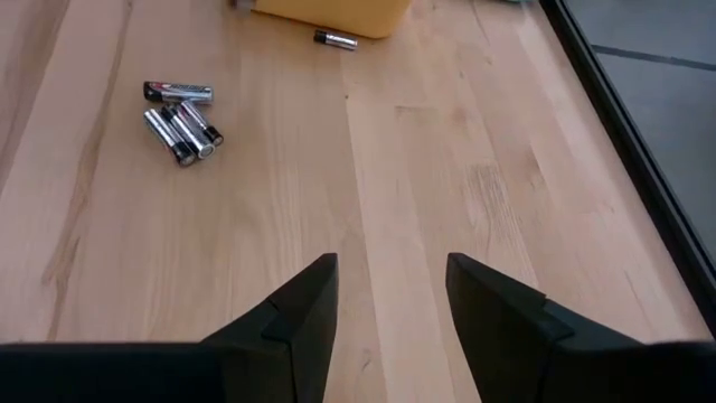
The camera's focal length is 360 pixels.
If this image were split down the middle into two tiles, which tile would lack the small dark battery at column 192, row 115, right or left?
right
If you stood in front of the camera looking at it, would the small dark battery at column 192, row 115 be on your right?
yes
